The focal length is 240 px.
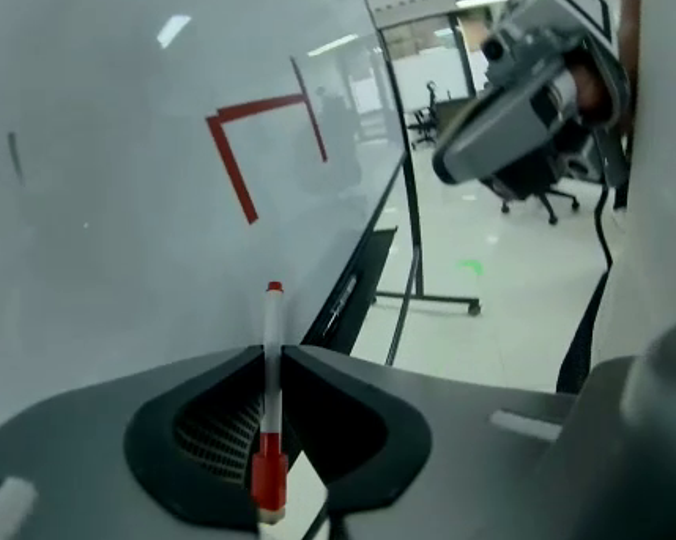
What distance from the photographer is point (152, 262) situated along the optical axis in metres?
0.096

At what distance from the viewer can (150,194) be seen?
0.297 ft

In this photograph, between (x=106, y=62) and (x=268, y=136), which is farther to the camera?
(x=268, y=136)

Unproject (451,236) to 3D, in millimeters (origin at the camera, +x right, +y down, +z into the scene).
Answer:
(837, -222, 1730)

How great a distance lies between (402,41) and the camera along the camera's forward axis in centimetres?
372.7

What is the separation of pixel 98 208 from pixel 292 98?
7.98 inches

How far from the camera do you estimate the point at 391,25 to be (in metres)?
3.454

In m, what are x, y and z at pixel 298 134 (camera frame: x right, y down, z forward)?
(-0.034, -0.133, 0.208)

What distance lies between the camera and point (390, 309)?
1.322 meters

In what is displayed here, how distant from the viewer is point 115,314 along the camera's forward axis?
81mm

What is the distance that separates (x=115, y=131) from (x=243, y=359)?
0.409 ft

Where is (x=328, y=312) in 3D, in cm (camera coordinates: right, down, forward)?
(-1.0, 4.8, 27.3)

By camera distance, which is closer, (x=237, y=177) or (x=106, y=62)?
(x=106, y=62)

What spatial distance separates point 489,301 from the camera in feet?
3.964

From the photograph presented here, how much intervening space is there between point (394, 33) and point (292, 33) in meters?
5.949

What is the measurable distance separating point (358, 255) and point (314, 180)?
0.146 meters

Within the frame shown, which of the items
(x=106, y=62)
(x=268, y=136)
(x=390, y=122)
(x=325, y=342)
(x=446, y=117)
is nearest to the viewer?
(x=106, y=62)

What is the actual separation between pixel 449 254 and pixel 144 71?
5.675 ft

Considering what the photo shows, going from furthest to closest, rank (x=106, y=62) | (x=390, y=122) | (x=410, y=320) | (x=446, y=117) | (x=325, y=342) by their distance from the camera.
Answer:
(x=446, y=117)
(x=410, y=320)
(x=390, y=122)
(x=325, y=342)
(x=106, y=62)

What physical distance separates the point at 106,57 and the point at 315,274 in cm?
24.5

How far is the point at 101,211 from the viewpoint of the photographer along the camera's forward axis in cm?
6.9

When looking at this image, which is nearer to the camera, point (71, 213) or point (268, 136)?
point (71, 213)

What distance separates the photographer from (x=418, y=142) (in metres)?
3.957
